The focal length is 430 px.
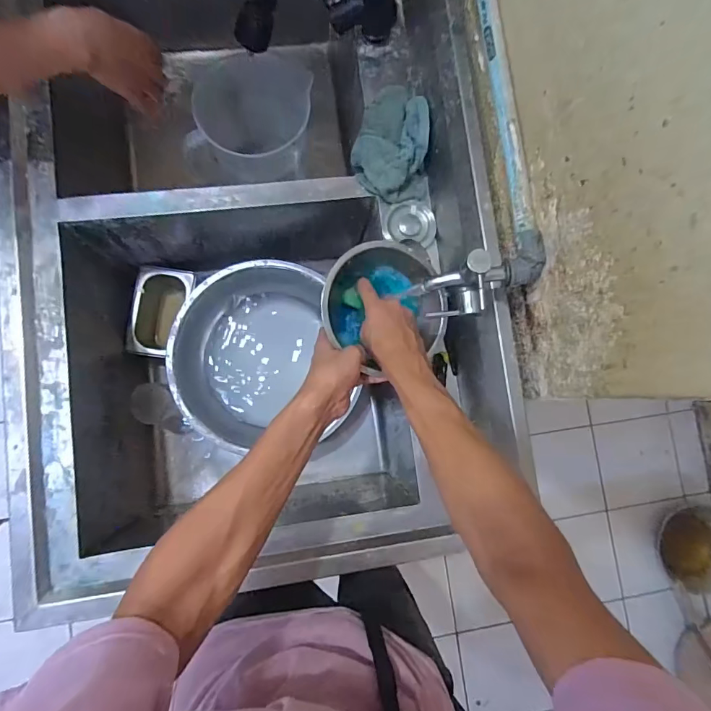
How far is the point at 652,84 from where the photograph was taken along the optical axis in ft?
1.066

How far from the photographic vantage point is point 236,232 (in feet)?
2.813

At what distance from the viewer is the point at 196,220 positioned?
2.617 ft

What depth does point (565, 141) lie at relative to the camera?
0.437 m

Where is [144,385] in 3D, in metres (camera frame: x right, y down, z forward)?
(-0.418, 0.059, 0.850)

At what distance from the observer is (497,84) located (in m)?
0.514

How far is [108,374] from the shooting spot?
2.462 ft

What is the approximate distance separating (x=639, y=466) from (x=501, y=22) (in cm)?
164.6

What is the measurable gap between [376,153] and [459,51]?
6.89 inches

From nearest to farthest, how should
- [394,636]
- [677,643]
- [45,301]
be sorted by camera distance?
[394,636]
[45,301]
[677,643]

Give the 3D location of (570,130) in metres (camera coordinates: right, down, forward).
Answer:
(0.214, -0.225, 0.428)

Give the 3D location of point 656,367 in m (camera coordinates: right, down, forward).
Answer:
(0.247, 0.010, 0.353)

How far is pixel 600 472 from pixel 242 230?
5.062 ft

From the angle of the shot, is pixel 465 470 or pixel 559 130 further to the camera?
pixel 559 130

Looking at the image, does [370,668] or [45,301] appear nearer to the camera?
[370,668]

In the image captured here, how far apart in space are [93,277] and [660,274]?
2.530ft

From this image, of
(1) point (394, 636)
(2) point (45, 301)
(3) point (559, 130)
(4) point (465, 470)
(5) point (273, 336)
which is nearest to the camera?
(4) point (465, 470)

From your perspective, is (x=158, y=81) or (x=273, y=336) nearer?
(x=158, y=81)

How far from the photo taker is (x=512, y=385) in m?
0.544

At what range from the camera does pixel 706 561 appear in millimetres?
1613

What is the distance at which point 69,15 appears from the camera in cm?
47.9

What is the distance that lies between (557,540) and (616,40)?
0.413 metres

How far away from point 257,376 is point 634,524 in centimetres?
151.0
